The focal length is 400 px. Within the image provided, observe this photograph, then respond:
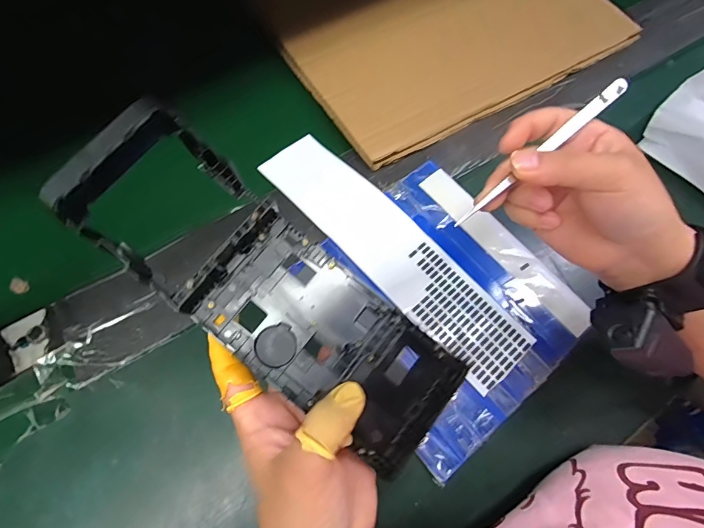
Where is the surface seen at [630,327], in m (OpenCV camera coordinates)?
(0.155, 0.035, 0.222)

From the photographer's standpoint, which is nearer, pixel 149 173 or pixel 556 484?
pixel 556 484

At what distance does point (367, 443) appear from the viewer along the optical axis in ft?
0.689

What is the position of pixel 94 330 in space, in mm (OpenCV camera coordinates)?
(-209, 54, 323)

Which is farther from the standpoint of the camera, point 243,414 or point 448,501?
point 448,501

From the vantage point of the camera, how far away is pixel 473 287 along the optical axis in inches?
13.33

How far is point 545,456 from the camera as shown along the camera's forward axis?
0.309 metres

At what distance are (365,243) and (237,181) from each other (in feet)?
0.480

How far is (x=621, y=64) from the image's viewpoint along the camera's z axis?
18.49 inches

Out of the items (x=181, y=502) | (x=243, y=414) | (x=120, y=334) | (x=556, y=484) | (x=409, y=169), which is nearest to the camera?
(x=243, y=414)

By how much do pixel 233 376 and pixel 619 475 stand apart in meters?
0.233

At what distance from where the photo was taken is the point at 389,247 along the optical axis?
34.9cm

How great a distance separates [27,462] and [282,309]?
23.8cm

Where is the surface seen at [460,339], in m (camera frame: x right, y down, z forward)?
(0.088, 0.061, 0.322)

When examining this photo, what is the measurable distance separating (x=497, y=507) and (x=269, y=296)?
0.235 metres

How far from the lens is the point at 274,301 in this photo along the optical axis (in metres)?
0.222

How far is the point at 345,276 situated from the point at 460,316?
142 millimetres

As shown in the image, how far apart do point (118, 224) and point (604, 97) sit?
1.216 feet

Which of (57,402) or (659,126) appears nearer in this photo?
(57,402)

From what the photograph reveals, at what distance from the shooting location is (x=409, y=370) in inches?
8.68

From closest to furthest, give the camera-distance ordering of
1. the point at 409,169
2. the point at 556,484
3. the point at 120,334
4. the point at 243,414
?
the point at 243,414 → the point at 556,484 → the point at 120,334 → the point at 409,169

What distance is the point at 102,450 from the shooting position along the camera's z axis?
29.4 centimetres

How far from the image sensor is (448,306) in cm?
33.2
